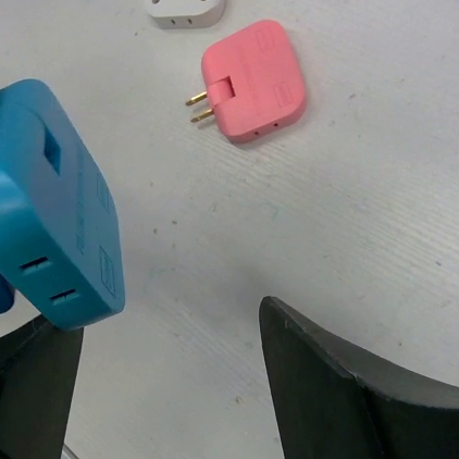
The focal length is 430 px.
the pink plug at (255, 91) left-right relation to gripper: right
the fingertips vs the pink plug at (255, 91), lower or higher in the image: lower
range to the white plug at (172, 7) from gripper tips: 9.0 inches
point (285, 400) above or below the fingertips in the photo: below
